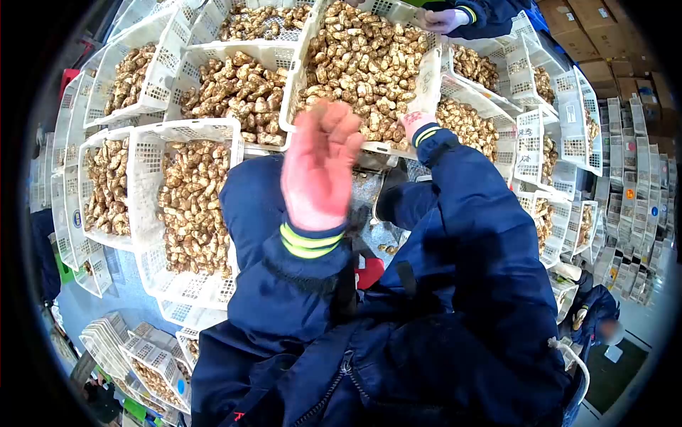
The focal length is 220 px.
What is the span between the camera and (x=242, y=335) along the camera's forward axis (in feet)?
0.73

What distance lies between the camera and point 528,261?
21.0 cm

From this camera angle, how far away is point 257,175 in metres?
0.29

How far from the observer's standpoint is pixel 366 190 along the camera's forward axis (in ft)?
2.68

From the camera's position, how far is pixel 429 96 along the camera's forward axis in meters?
0.50

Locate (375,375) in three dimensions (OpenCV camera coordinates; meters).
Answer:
(0.016, 0.137, 0.147)

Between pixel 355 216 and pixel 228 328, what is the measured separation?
64.9 cm

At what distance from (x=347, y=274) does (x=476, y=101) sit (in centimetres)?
80.3

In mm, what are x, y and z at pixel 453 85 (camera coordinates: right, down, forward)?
(367, -489, 670)

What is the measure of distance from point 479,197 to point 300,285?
27.7cm

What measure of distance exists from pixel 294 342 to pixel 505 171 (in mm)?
980

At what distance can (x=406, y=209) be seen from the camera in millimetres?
586

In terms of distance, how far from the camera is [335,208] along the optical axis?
0.23m

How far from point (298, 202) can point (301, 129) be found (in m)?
0.07

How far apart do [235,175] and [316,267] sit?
0.659ft

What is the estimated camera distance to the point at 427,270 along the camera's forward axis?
0.43 meters

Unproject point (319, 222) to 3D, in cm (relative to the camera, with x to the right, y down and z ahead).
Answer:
(-3.8, 0.9, 21.6)

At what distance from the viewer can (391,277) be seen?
0.46 meters
